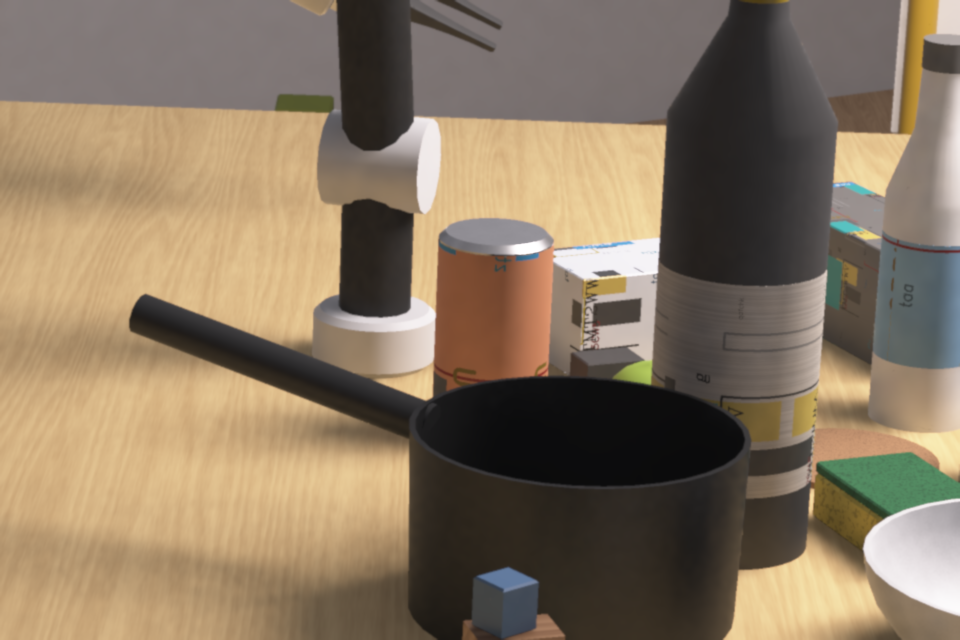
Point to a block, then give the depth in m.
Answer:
(505, 603), 1.421 m

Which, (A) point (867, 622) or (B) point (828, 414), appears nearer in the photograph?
(A) point (867, 622)

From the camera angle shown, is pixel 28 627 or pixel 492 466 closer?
pixel 28 627

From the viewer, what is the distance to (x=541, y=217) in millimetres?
2350

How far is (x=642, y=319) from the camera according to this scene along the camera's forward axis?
1.998 metres

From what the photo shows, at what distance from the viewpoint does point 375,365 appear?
6.482ft

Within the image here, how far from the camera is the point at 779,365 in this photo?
5.488 feet

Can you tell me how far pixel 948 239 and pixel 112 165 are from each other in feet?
2.558

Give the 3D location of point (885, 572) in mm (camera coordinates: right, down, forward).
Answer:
(200, 125, 1609)

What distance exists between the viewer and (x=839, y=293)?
81.58 inches

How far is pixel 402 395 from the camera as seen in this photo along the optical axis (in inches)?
64.95

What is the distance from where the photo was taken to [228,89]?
5.256 m

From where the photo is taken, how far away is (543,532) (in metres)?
1.544

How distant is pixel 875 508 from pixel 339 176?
422 mm

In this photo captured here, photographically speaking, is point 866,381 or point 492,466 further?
point 866,381

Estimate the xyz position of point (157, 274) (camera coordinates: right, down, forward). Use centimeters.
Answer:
(-21.5, -3.0, 217.4)

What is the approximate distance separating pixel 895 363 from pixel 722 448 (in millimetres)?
296

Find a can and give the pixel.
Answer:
[492, 302]

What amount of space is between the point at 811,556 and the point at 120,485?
1.244 feet
